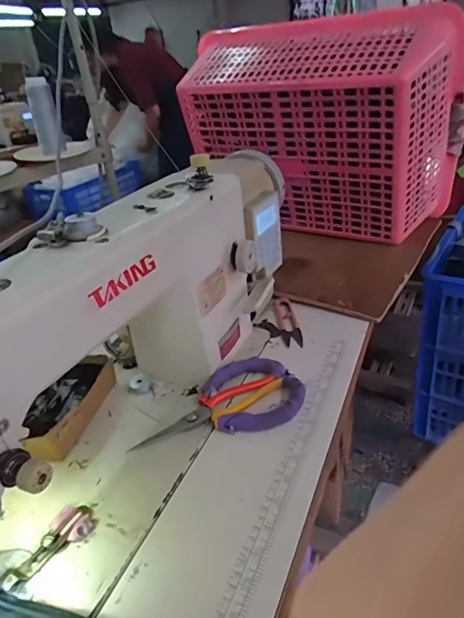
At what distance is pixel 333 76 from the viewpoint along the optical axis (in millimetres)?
658

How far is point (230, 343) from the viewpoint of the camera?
551 millimetres

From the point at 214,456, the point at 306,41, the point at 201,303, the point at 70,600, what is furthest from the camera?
the point at 306,41

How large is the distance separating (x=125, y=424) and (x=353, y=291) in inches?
15.60

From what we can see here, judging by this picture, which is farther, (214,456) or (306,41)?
(306,41)

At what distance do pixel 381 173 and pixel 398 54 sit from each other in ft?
0.555

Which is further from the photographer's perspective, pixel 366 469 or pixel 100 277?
pixel 366 469

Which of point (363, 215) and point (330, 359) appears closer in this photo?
point (330, 359)

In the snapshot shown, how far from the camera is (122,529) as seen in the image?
37.2 cm

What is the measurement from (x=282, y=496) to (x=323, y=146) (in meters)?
0.574

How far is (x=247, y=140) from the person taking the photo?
809mm

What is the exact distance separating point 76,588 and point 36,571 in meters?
0.038

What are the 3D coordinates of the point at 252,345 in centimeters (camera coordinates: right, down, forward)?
(2.8, 4.9, 59.1)

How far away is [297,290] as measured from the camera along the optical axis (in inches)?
26.86

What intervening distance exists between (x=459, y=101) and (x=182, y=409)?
0.700 metres

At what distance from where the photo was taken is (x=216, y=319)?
52.0 cm

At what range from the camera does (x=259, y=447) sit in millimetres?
434

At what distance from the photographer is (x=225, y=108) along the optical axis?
786 mm

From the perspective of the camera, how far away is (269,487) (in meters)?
0.397

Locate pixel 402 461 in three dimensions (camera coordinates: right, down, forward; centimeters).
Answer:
(51.4, 45.9, 131.3)

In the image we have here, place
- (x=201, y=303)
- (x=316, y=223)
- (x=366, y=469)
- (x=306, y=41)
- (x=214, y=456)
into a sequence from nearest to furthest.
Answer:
(x=214, y=456) → (x=201, y=303) → (x=306, y=41) → (x=316, y=223) → (x=366, y=469)

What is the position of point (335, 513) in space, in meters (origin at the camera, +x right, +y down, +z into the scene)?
(0.272, 0.537, 1.141)

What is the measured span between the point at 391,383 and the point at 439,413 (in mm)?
587
